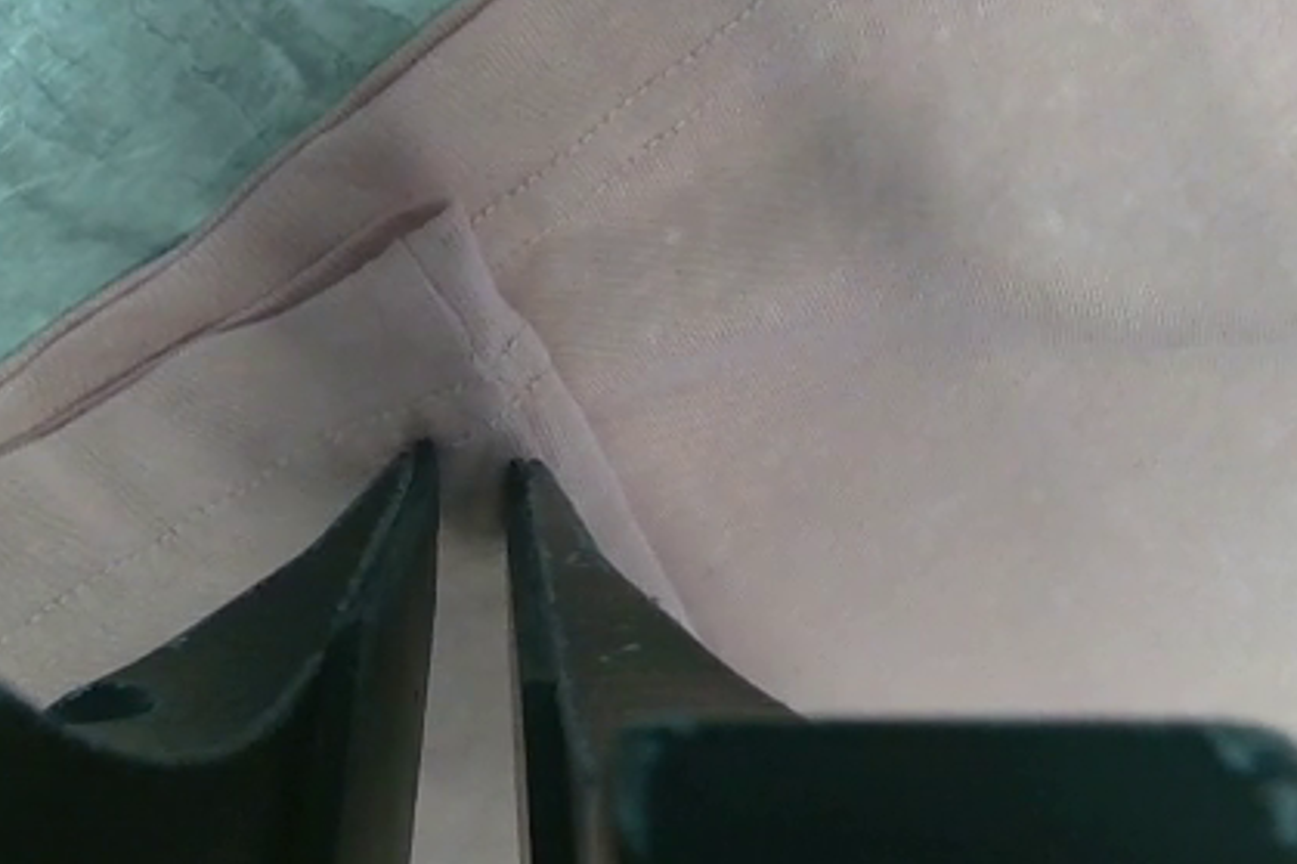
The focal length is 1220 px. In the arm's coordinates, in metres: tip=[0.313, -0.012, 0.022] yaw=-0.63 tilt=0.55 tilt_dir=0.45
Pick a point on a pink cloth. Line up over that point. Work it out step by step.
Pink cloth: pixel (961, 199)
Where the gripper would land: (445, 431)
Error right in the picture ≈ 0.072 m
Error up in the picture ≈ 0.028 m
Picture right, in the arm's axes = (cos(yaw), sin(yaw)) = (cos(-0.63), sin(-0.63)) = (0.808, -0.589)
Picture up, in the arm's axes = (-sin(yaw), cos(yaw)) = (0.589, 0.808)
Move = error right * picture right + error up * picture up = 0.072 * (0.808, -0.589) + 0.028 * (0.589, 0.808) = (0.075, -0.020) m
New position = tip + move = (0.313, -0.012) + (0.075, -0.020) = (0.388, -0.032) m
Distance to move = sqrt(0.075^2 + (-0.020)^2) = 0.078 m
Lined up already (within 0.02 m)? 0.078 >= 0.02, so no
